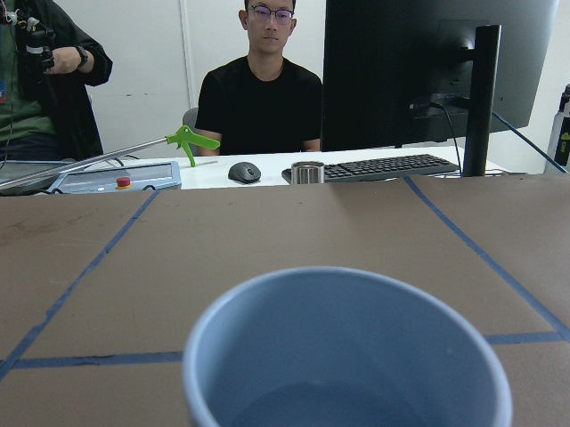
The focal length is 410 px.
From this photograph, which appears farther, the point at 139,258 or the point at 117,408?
the point at 139,258

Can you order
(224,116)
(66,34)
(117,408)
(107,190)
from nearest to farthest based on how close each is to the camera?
(117,408) < (107,190) < (224,116) < (66,34)

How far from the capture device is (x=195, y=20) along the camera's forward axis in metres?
2.320

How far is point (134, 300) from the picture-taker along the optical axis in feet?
1.191

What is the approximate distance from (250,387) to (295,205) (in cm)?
44.4

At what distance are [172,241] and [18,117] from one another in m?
1.369

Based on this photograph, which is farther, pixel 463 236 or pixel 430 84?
pixel 430 84

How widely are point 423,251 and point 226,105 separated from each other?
1.150 meters

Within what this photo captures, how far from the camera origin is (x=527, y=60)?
83.2cm

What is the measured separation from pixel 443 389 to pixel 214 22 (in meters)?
2.521

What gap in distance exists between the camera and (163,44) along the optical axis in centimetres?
234.2

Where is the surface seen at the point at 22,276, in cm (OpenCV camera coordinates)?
(-26.4, 6.4, 41.2)

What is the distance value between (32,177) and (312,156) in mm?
759

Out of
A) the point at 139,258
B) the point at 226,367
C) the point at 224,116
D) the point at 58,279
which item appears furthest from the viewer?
the point at 224,116

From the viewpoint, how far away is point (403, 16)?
0.680 meters

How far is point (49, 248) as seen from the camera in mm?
472

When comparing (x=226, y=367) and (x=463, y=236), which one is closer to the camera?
(x=226, y=367)

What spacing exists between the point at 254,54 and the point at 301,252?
1149mm

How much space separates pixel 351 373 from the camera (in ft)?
0.485

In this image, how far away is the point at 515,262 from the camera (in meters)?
0.405

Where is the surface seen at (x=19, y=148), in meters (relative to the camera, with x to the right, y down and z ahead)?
(-0.958, -0.230, 1.474)

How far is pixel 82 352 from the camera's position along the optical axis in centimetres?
30.0

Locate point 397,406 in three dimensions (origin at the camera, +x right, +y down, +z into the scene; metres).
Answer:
(0.038, 0.066, 0.139)
